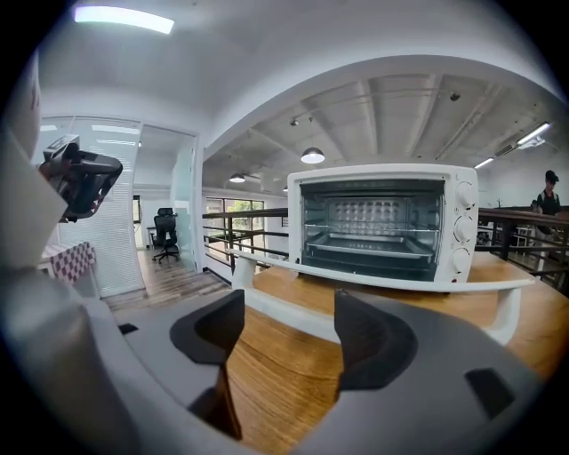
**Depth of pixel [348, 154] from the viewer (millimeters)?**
Approximately 4943 mm.

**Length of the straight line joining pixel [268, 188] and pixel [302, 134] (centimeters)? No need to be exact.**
Approximately 243 cm.

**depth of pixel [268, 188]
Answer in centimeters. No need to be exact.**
Approximately 531 cm.

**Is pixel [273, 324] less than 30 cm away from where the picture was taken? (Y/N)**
Y.

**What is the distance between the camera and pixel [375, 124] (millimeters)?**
Approximately 3038 mm.

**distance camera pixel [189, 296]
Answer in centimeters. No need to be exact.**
Approximately 131 cm.

